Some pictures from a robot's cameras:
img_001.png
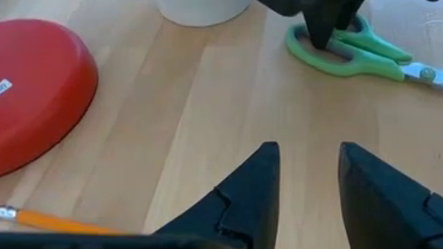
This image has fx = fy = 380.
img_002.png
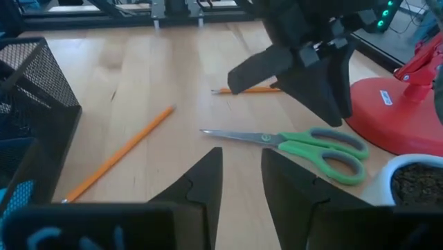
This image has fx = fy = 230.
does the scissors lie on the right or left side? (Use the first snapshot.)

right

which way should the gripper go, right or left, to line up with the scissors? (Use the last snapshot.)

right

